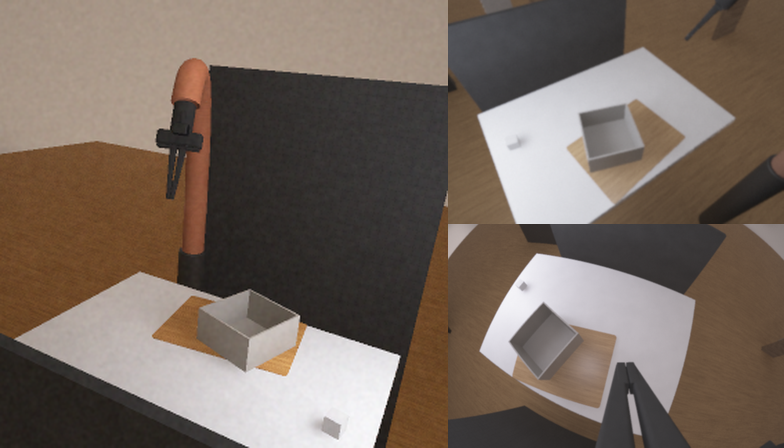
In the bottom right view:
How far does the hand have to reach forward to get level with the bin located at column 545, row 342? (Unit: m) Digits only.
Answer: 0.294
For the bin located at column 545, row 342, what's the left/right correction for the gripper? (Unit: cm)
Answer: 23.4 left
